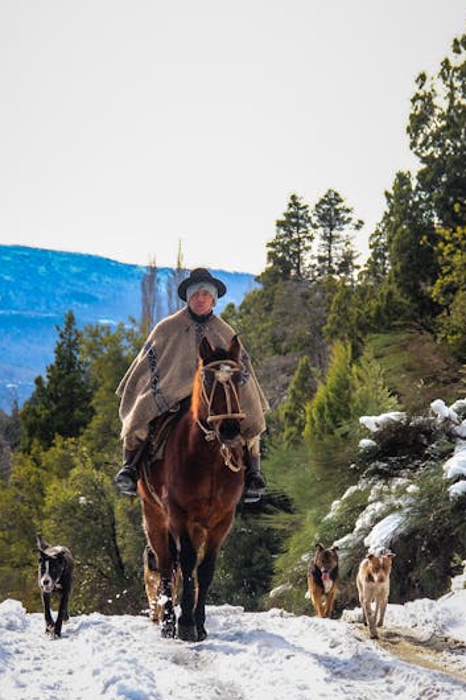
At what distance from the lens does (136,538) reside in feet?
110

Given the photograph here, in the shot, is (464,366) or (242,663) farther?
(464,366)

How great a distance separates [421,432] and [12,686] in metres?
9.77

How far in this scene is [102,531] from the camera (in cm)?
3583

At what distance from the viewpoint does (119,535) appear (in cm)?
3504

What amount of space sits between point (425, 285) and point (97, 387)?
2740 cm

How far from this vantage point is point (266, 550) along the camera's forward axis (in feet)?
107

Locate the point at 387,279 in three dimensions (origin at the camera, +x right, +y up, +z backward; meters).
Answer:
(6.09, 2.78, -35.80)

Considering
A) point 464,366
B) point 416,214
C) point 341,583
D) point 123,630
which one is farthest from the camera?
point 416,214

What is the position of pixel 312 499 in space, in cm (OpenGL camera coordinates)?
(152, -287, -1726)

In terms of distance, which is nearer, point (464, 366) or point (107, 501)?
point (464, 366)

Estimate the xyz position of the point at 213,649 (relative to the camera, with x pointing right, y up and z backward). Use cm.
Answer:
(-17, -264, -792)

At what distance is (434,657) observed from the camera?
785 centimetres

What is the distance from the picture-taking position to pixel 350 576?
14820 millimetres

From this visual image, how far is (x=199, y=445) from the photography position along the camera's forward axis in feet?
28.6

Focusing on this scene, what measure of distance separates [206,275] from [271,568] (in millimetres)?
23299

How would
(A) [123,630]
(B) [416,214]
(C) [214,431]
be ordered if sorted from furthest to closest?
(B) [416,214]
(A) [123,630]
(C) [214,431]

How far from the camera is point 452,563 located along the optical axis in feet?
41.1

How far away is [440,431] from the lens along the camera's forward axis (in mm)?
14135

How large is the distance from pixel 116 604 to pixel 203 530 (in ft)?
89.6

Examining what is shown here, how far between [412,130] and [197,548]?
2775 cm

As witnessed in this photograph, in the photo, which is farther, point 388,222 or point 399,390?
point 388,222

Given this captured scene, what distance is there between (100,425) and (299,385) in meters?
11.5
